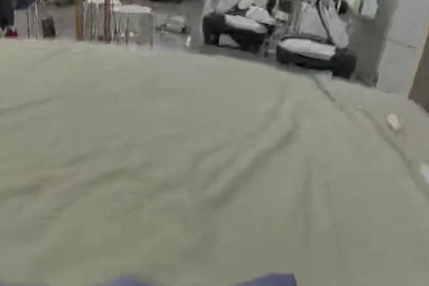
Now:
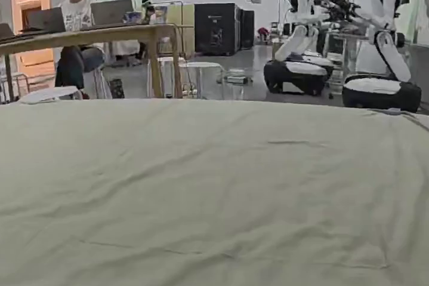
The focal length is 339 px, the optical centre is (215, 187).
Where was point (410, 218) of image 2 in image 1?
[244, 170]
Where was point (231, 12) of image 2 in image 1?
out of view
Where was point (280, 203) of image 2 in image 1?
[113, 143]
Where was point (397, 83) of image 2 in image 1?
[332, 48]
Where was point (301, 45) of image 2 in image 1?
[244, 0]
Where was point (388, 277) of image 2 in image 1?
[180, 222]
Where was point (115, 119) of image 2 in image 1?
[13, 58]
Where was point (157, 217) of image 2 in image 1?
out of view
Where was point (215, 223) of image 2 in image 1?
[41, 157]
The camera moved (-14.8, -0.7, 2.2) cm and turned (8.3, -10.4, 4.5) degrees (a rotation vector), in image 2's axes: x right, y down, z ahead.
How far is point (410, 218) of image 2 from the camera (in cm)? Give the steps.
Match in image 1: (244, 170)
Lens distortion: too large to triangulate
Depth ≈ 41.9 cm
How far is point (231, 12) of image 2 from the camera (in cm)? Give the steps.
Match in image 1: out of view, so can't triangulate
Depth ≈ 677.4 cm
